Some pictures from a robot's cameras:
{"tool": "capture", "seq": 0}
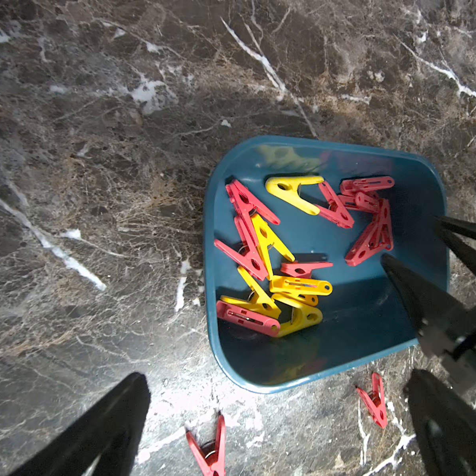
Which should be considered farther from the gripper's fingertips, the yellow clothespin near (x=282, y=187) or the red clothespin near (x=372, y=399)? the red clothespin
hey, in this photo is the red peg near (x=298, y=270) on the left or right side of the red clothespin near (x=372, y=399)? left
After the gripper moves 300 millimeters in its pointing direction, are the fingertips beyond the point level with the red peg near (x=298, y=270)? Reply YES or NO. YES
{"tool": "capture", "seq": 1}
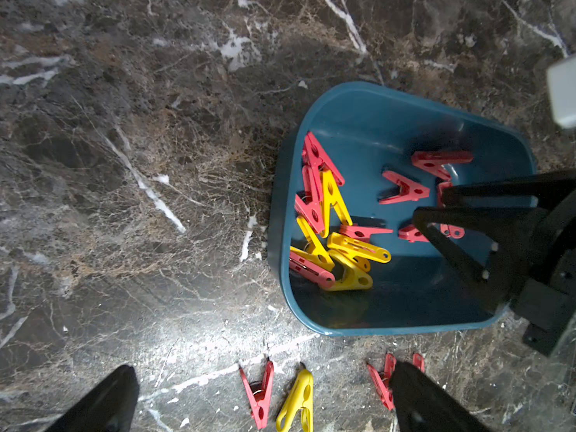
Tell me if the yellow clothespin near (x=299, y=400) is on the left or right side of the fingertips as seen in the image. right
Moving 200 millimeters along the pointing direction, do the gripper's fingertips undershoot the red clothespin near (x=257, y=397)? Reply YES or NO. NO
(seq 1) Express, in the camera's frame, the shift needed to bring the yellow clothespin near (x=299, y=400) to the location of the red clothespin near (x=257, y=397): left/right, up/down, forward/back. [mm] 39 millimeters to the left, 7 millimeters up, 6 millimeters back
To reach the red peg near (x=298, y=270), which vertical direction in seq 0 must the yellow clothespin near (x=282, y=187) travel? down
